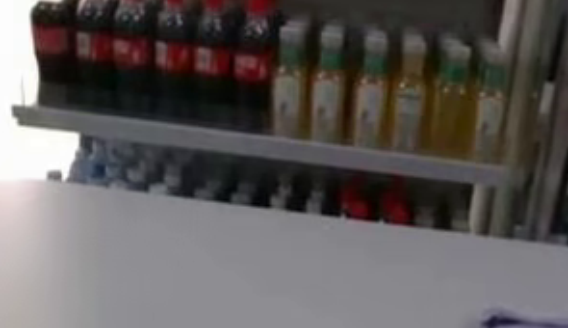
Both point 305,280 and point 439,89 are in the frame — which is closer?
point 305,280

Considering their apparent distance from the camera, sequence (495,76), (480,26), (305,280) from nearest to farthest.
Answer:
1. (305,280)
2. (495,76)
3. (480,26)

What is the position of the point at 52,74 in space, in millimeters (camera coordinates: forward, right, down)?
(1201, -410, -158)

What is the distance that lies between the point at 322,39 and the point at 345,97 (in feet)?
0.367

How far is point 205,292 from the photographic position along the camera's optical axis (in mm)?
472

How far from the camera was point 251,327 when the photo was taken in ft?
1.424

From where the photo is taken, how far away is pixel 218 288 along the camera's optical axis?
1.574 ft

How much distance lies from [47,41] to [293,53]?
17.05 inches

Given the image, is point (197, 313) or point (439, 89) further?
point (439, 89)

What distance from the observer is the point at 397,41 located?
1.158 m

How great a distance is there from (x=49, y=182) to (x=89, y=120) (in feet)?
1.789

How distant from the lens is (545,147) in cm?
99.6

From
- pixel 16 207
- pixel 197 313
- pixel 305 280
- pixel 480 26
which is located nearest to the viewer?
pixel 197 313

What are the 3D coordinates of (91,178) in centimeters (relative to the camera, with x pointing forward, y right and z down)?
(135.2, -39.0, 3.2)

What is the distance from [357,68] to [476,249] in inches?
24.85

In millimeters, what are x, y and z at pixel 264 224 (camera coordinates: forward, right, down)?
(601, -17, 57)

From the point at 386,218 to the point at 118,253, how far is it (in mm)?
746

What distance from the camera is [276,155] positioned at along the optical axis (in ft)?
3.792

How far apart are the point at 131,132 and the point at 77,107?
11.4 cm

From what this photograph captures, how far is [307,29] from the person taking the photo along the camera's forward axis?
3.801ft

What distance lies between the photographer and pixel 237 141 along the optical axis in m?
1.156

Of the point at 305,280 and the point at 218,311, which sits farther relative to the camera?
the point at 305,280

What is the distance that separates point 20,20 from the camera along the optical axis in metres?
1.789
